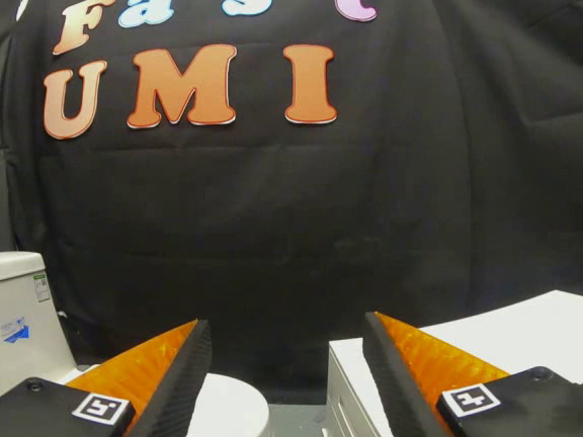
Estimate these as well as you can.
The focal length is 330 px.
<question>Estimate depth: the black cloth wall near (x=256, y=238). A rough figure will do. Spell it out.</question>
<answer>one thousand one hundred thirty-eight millimetres</answer>
<question>How far away does the surface at (x=298, y=132) sit from the point where this was shot? A rough figure will do. Spell it out.</question>
<answer>one thousand eighty-eight millimetres</answer>
<question>Estimate depth: the surface at (x=462, y=156). A rough figure will do. Spell it out.</question>
<answer>one thousand eighty-one millimetres</answer>
